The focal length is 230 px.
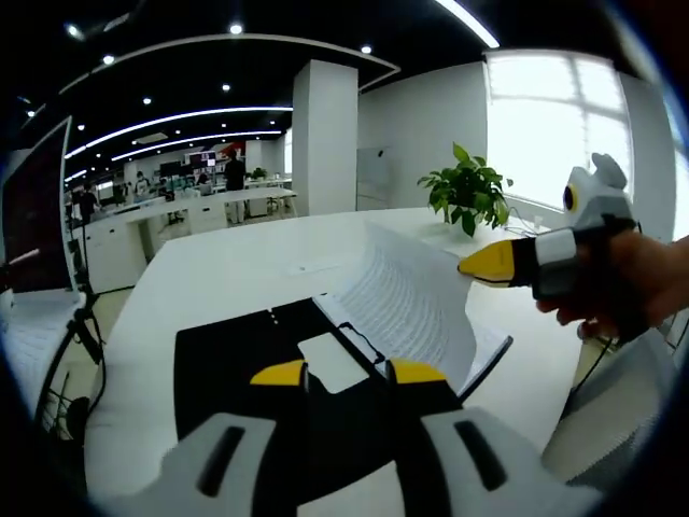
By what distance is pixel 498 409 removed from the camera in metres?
0.18

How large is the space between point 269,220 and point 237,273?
401.2 cm

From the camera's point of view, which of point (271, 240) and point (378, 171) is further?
point (378, 171)

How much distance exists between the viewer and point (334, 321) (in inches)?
13.94

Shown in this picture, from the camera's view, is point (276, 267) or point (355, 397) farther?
point (276, 267)

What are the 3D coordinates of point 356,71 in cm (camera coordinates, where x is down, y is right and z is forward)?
(-264.7, 14.0, 241.1)

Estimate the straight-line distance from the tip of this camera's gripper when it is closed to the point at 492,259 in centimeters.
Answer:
12.1

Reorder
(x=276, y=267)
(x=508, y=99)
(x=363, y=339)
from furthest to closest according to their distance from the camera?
(x=508, y=99) → (x=276, y=267) → (x=363, y=339)

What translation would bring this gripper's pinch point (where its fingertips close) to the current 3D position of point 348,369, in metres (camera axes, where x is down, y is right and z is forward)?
(0.084, -0.002, 0.150)

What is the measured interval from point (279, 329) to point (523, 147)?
2634 millimetres

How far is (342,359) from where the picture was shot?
0.933ft

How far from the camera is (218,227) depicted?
2.00 m

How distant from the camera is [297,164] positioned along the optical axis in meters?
2.86

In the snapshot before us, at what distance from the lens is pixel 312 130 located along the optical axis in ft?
8.15

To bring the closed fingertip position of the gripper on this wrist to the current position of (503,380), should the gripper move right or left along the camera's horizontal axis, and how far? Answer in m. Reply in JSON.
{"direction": "right", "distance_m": 0.212}

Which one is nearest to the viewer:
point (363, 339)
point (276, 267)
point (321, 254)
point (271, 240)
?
point (363, 339)

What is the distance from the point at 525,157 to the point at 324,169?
2421 mm

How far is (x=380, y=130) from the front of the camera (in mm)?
3279

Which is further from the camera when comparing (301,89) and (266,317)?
(301,89)

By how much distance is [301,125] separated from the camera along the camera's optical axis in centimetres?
259.2

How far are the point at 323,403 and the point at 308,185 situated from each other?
2759 millimetres

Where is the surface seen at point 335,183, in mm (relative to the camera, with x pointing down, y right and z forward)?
(-995, -156, 2915)

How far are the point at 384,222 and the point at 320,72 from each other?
8.481ft

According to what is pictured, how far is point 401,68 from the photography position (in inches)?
97.57

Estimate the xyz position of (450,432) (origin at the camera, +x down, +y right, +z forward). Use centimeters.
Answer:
(5.2, 3.1, 4.7)

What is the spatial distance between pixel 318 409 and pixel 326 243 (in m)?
0.57

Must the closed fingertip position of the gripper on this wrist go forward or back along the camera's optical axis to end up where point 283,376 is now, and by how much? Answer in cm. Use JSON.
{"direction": "back", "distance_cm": 2.9}
